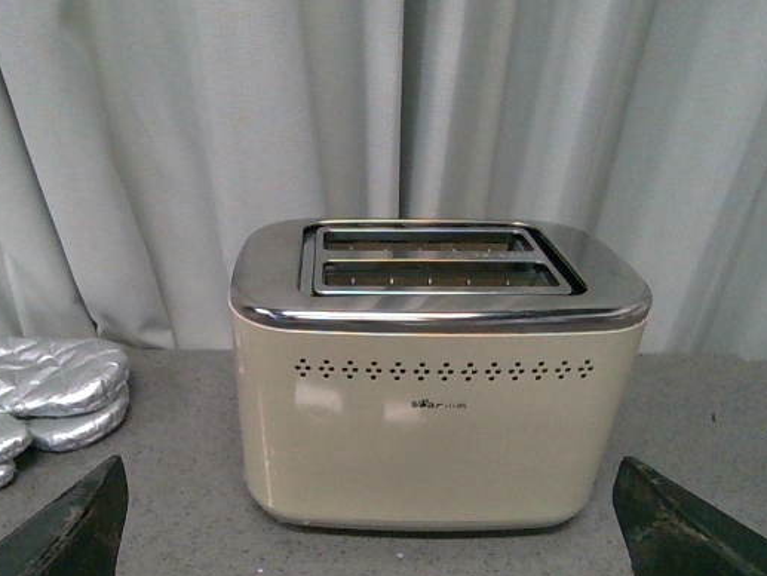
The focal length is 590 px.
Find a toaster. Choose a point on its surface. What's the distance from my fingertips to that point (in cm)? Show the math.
Where the fingertips would meet: pixel (357, 472), depth ≈ 10.0 cm
Toaster: pixel (433, 368), depth ≈ 33.0 cm
Forward = object depth - fingertip depth = 33.0 - 10.0 = 23.0 cm
Right of the fingertips ≈ 6.1 cm
Down from the fingertips ≈ -0.6 cm
Distance = sqrt(forward^2 + right^2 + down^2) = sqrt(23.0^2 + 6.1^2 + (-0.6)^2) = 23.8 cm
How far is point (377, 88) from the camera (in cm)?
49.4
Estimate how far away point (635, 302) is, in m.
0.329
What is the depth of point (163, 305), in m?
0.616
